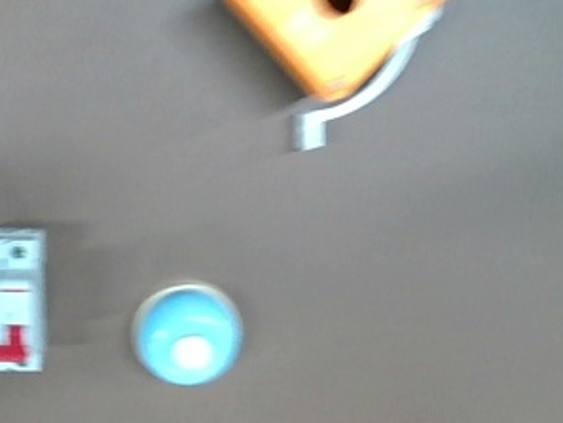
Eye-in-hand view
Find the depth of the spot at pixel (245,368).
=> Estimated at 47.4 cm.
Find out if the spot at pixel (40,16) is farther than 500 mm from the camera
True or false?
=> false
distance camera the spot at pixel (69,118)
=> Depth: 42.2 cm.
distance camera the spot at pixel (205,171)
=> The depth is 44.5 cm.
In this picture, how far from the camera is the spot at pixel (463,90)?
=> Somewhere near 46.8 cm.
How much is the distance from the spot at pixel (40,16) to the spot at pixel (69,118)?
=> Just about 5.8 cm.
